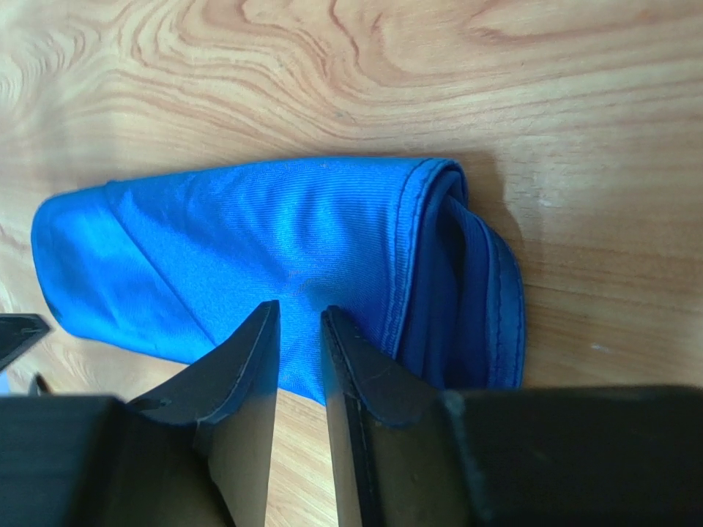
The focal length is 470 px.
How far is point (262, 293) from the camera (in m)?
0.165
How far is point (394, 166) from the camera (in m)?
0.123
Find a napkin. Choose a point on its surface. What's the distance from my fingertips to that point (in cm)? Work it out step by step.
Where the fingertips would meet: at (303, 316), depth ≈ 14.9 cm
Napkin: at (272, 252), depth ≈ 15.8 cm
Forward = object depth - fingertip depth = 15.8 - 14.9 = 0.9 cm
Right of the fingertips ≈ -1.0 cm
Down from the fingertips ≈ -2.0 cm
Distance = √(forward² + right² + down²) = √(0.9² + (-1.0)² + (-2.0)²) = 2.4 cm
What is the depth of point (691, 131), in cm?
8.5
